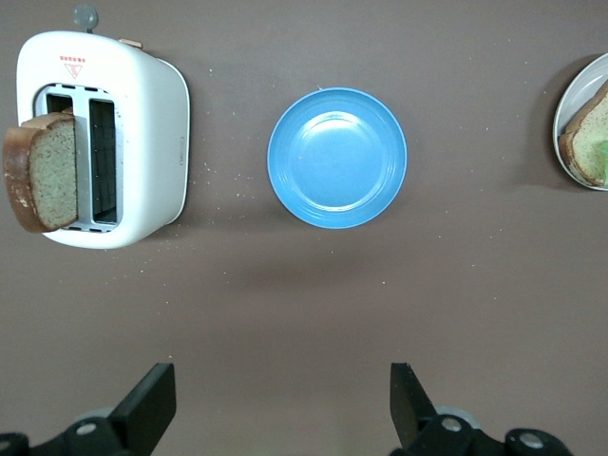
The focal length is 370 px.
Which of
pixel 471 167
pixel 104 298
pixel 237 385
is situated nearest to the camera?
pixel 471 167

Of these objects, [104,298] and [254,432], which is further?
[254,432]

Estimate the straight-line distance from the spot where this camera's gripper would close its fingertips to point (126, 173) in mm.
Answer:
309

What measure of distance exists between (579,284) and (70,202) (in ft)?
2.45

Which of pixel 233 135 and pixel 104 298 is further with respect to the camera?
pixel 104 298

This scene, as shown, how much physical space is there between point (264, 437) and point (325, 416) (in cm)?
12.0

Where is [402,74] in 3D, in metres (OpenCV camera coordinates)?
(0.135, -0.223, 0.520)

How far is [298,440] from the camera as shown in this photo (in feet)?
2.21

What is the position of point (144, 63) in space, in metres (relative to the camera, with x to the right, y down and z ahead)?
(-0.170, -0.177, 0.383)

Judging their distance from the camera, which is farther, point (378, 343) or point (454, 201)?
point (378, 343)

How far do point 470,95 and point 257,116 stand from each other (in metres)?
0.31

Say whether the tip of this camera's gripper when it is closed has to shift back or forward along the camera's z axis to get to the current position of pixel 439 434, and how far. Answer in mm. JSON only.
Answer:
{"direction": "back", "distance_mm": 65}

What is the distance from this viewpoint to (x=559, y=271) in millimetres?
602

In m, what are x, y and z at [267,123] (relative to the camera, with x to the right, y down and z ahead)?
(-0.058, -0.156, 0.533)

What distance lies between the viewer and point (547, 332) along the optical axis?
2.070 feet

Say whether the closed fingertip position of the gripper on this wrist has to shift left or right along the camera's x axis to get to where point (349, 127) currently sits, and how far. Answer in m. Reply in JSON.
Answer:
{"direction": "right", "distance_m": 0.070}

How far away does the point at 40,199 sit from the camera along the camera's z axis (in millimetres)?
329

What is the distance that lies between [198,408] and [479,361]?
505mm

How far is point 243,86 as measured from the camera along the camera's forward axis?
20.43 inches

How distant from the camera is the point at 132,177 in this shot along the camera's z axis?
0.39m

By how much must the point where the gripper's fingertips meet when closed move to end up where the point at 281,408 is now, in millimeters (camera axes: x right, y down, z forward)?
(-35, 253, 492)

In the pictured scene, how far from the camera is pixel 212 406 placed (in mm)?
652

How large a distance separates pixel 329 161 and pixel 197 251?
0.811 ft

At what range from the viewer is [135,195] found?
0.39m

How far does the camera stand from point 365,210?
0.55 m

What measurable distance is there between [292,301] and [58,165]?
0.38 meters

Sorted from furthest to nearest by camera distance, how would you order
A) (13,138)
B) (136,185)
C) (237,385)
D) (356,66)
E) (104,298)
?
1. (237,385)
2. (104,298)
3. (356,66)
4. (136,185)
5. (13,138)
